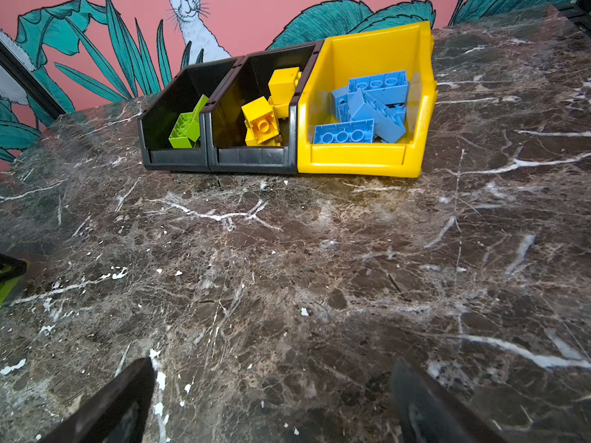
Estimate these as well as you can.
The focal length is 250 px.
The end effector reaches the yellow brick at (284, 79) with its fingertips after moving 2 centimeters to the right, 11 centimeters up and 34 centimeters forward.
Relative to where the gripper currently aims, the yellow bin at (397, 48) lies 16 centimeters to the right and 14 centimeters up.
Taken left-right from the claw, the end black bin at (230, 155) is located 5 centimeters to the left.
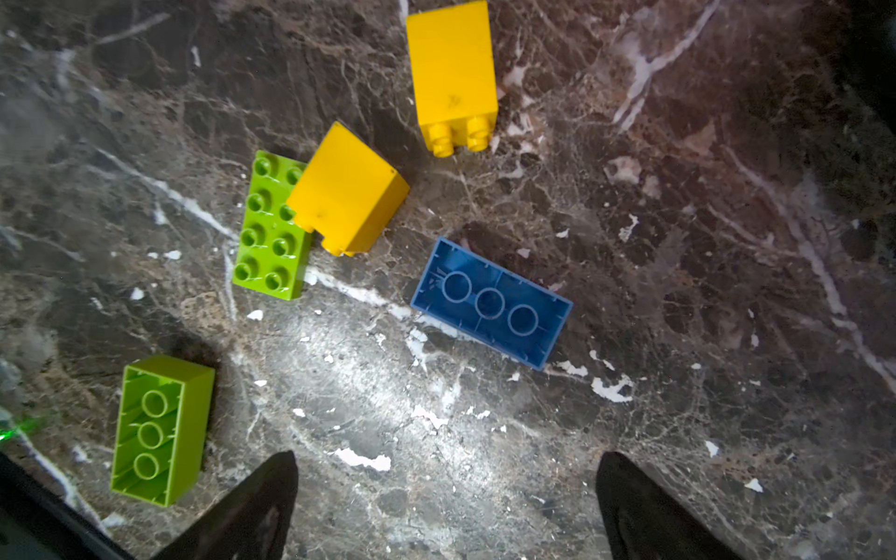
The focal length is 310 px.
The end effector reaches the yellow brick at (449, 36) with its fingertips after moving 0 centimeters to the right, 11 centimeters up and 9 centimeters forward.
Relative to where the gripper currently aims, the blue brick at (471, 292) lies 1 centimeter to the right and 2 centimeters up.
Taken left-right from the claw, the green brick at (166, 386) is located 14 centimeters to the left.
